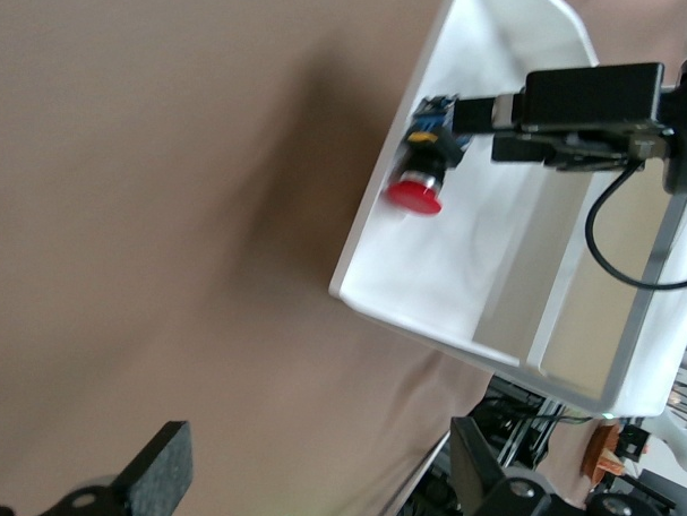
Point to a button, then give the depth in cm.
<421, 169>, 30.0 centimeters

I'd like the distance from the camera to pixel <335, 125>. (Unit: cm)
Approximately 44.5 centimeters.

